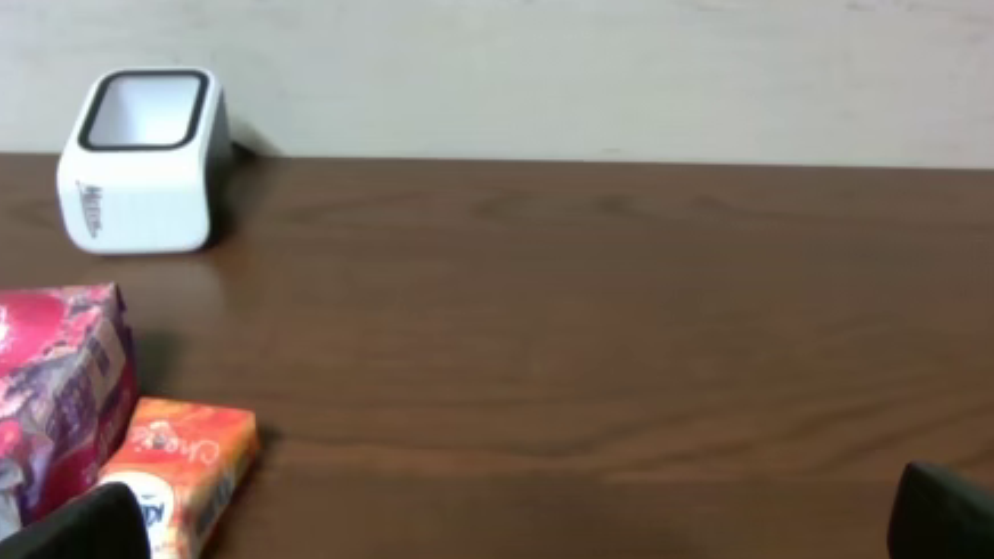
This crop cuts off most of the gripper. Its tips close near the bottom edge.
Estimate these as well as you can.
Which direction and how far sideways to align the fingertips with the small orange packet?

0.121 m left

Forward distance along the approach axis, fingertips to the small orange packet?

Roughly 0.151 m

